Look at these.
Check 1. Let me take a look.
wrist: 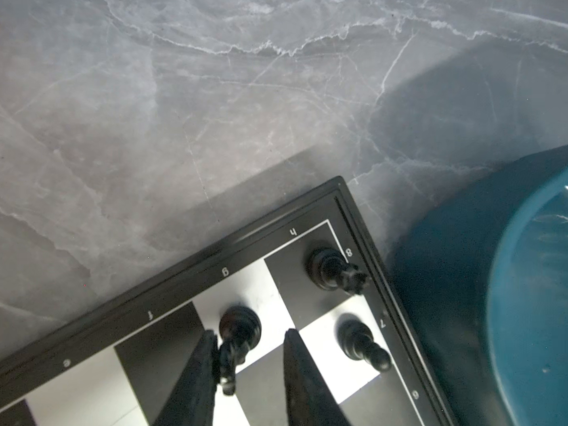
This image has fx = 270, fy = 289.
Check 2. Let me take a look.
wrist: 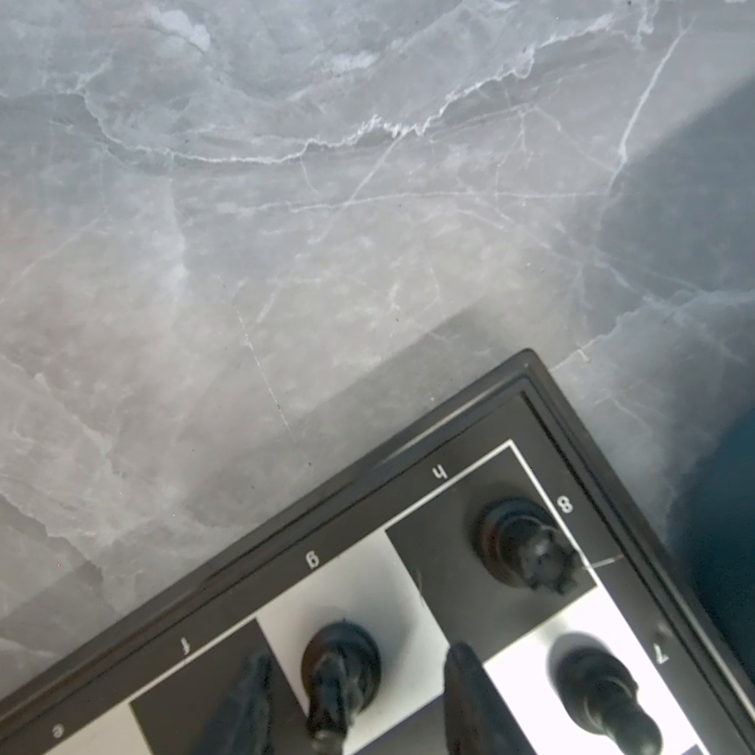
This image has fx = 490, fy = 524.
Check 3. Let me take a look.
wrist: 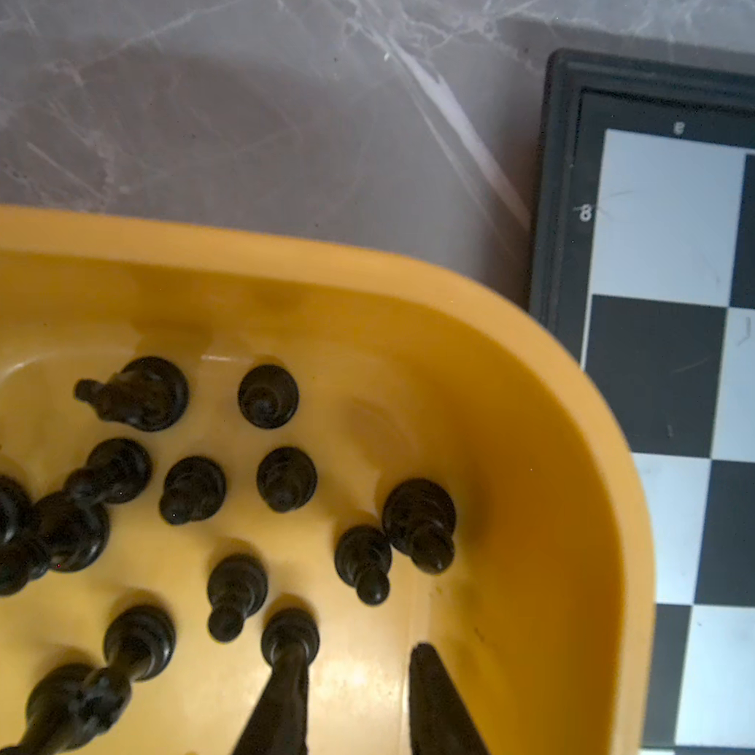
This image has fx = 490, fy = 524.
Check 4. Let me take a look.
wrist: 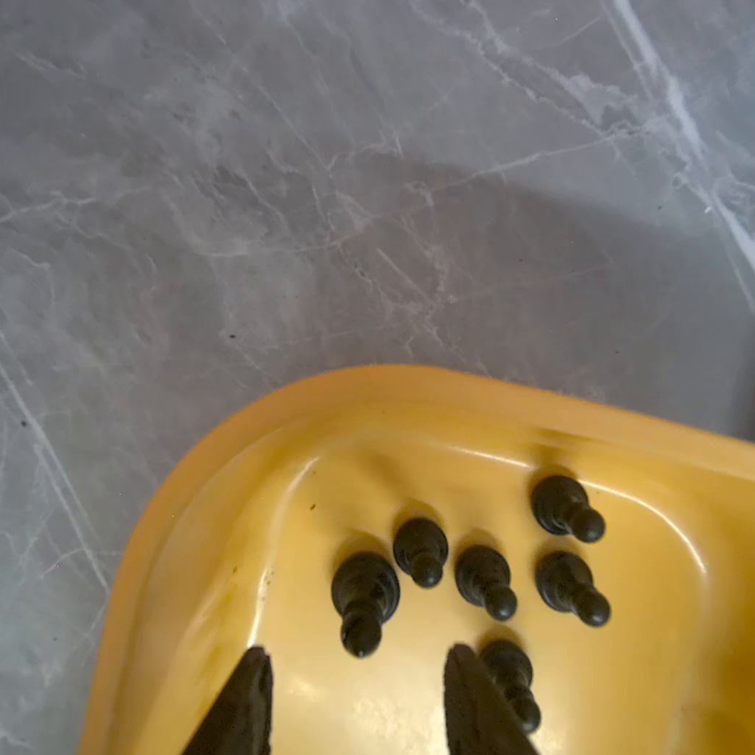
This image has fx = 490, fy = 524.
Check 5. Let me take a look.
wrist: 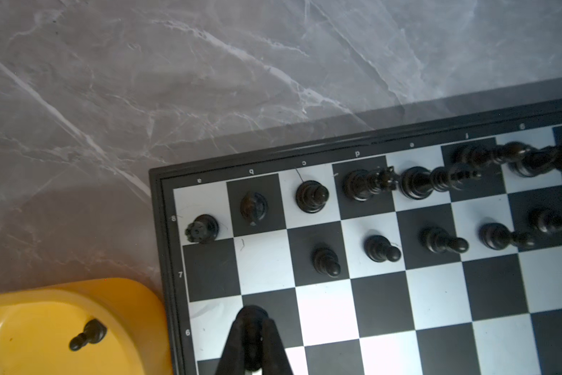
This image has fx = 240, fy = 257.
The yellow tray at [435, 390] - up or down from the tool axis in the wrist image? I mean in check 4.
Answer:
up
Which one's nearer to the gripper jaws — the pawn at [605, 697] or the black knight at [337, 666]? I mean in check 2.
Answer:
the black knight
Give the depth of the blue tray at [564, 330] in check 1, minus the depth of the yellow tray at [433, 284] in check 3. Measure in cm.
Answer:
9.5 cm
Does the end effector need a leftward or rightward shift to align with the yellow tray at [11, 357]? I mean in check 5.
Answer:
left
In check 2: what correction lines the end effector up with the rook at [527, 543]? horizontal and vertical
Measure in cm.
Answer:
3.0 cm right; 2.7 cm up
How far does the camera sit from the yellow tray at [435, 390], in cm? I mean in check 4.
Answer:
8.0 cm
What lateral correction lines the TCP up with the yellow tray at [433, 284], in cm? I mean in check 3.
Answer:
1.1 cm right
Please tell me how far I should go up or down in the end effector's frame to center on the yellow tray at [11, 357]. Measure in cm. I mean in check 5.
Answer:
9.6 cm down
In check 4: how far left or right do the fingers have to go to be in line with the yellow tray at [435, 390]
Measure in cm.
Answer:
1.3 cm right
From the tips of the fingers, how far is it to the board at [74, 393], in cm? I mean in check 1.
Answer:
7.6 cm
